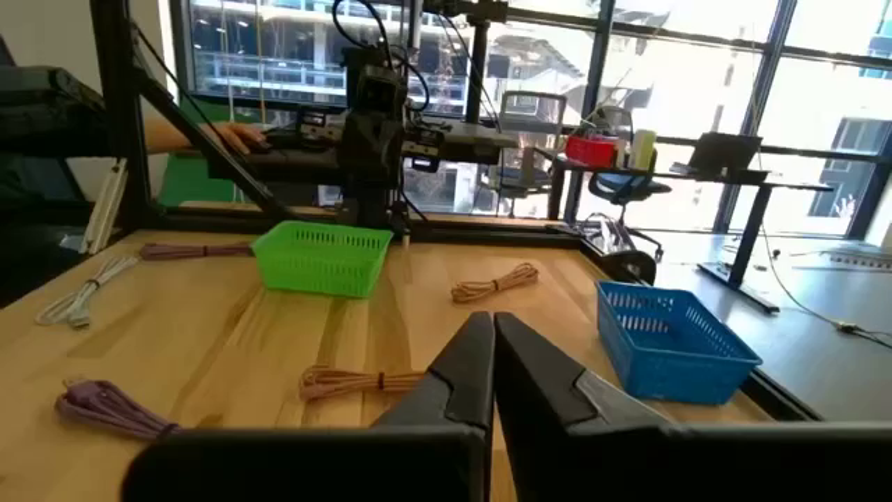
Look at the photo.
tool tip to the blue basket located at (683, 360) (inches): 13.2
